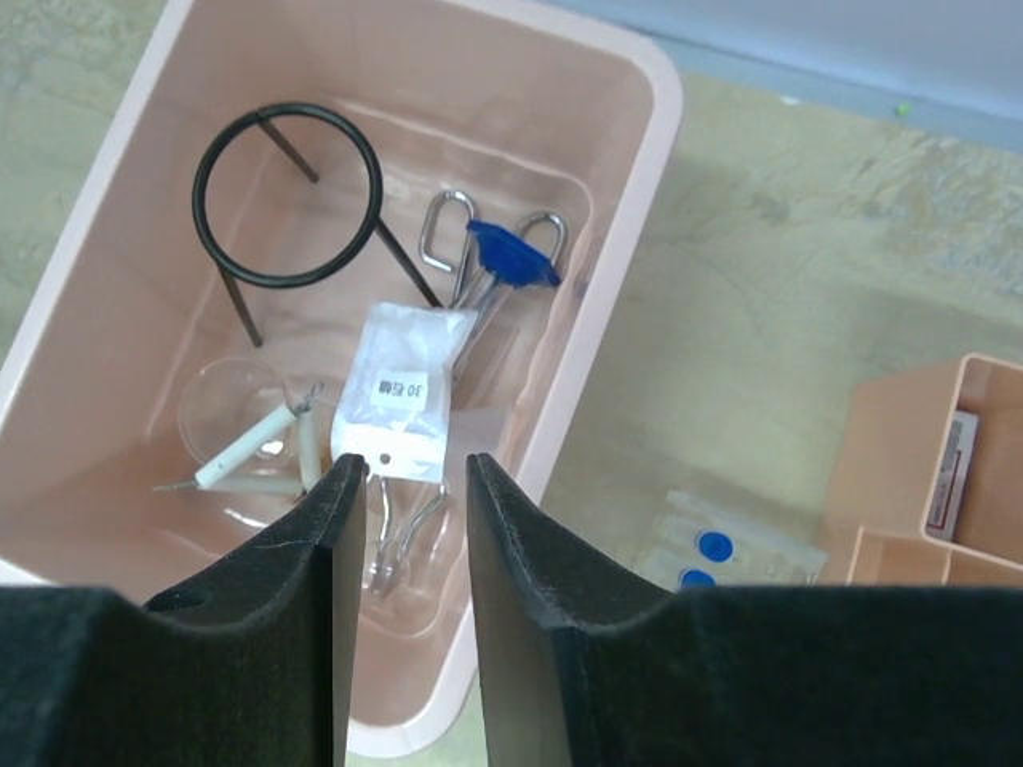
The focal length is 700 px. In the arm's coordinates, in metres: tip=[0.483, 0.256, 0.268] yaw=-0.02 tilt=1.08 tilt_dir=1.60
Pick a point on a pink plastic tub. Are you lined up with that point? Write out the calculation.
Pink plastic tub: pixel (437, 64)
Spot straight below the gripper: (458, 499)
Gap right in the picture ≈ -0.004 m
Gap up in the picture ≈ 0.194 m
Picture right, in the arm's axes = (cos(yaw), sin(yaw)) = (cos(-0.02), sin(-0.02)) = (1.000, -0.020)
Picture up, in the arm's axes = (-sin(yaw), cos(yaw)) = (0.020, 1.000)
Move = gap right · picture right + gap up · picture up = -0.004 · (1.000, -0.020) + 0.194 · (0.020, 1.000) = (0.000, 0.194) m
Goal = tip + move = (0.483, 0.256) + (0.000, 0.194) = (0.483, 0.450) m
Length of the move = √(0.000² + 0.194²) = 0.194 m
Lined up (within 0.02 m)? 0.194 ≥ 0.02, so no
